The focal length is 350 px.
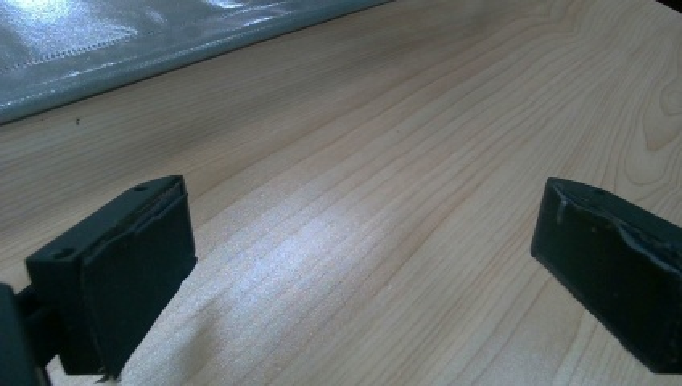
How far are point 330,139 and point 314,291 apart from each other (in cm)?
7.8

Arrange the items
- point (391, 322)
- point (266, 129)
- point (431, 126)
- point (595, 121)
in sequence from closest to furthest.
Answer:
point (391, 322), point (266, 129), point (431, 126), point (595, 121)

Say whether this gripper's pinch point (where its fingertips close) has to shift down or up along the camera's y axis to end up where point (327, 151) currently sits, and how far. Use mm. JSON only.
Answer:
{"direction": "up", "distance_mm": 22}

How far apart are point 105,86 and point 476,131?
0.194 meters

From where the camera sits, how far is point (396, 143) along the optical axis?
18.3 centimetres

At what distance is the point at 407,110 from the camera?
199 millimetres

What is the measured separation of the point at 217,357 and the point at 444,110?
172mm

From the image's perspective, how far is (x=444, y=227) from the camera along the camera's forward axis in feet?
0.521

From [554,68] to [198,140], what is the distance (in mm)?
255

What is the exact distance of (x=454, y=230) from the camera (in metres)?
0.159

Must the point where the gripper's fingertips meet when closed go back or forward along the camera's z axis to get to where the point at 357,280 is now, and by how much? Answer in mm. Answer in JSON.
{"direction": "forward", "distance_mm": 25}

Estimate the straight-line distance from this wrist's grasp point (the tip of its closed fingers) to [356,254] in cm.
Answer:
3.9

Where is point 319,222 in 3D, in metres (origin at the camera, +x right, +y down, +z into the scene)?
(-0.009, 0.012, 0.148)

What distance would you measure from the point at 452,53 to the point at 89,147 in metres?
0.222

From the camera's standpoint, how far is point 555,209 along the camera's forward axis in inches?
3.11

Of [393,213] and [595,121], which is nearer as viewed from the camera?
[393,213]

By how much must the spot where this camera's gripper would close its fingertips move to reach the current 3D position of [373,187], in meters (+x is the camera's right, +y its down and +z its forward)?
(0.005, -0.005, 0.052)

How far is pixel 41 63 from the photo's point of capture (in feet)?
0.530

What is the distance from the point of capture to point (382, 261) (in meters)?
0.143

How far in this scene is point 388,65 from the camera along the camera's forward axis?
220mm

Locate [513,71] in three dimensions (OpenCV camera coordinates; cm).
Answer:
(12.2, -8.6, 24.6)

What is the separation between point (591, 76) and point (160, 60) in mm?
297

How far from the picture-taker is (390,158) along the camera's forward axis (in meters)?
0.176

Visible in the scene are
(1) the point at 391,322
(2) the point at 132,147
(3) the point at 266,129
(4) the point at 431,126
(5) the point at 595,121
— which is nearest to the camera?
(1) the point at 391,322

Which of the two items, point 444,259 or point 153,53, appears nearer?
point 444,259

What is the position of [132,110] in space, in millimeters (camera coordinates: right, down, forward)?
(-97, -39, 161)
